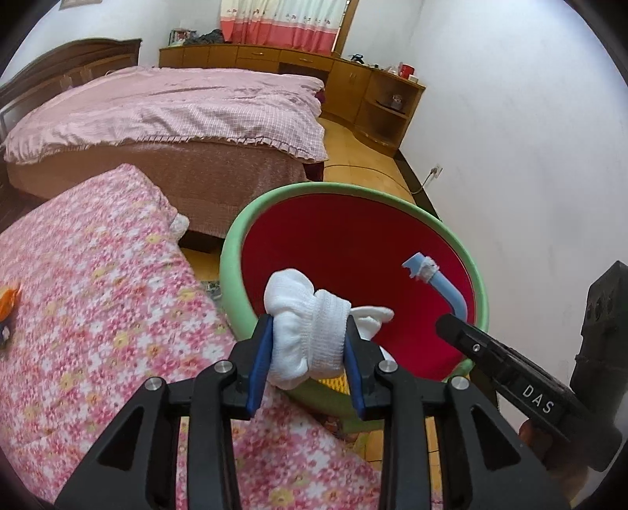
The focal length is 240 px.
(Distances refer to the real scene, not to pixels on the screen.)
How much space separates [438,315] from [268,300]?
21.5 cm

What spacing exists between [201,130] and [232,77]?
3.215 feet

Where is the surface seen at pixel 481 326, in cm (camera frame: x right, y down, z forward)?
(15.0, 5.9, 16.9)

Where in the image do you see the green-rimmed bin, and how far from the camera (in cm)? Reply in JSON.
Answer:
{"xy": [235, 243], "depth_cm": 16.7}

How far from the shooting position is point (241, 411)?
0.06 meters

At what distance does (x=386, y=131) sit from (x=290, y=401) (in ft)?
8.37

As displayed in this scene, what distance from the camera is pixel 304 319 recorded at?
0.355ft

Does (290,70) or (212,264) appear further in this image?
(290,70)

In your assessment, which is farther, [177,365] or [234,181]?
[234,181]

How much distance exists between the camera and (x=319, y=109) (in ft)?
3.26

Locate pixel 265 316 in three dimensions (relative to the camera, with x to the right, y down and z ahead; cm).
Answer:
(-2.1, 2.7, 11.0)

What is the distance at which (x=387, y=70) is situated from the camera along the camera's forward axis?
6.728 ft

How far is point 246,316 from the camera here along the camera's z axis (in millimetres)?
138

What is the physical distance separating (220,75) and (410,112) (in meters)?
1.65

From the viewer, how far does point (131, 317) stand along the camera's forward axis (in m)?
0.13

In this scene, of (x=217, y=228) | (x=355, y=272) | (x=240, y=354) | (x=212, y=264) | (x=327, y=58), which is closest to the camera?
(x=240, y=354)

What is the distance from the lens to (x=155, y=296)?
0.471 ft

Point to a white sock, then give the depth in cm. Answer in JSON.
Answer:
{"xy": [309, 345], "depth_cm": 10.4}

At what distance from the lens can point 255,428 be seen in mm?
109
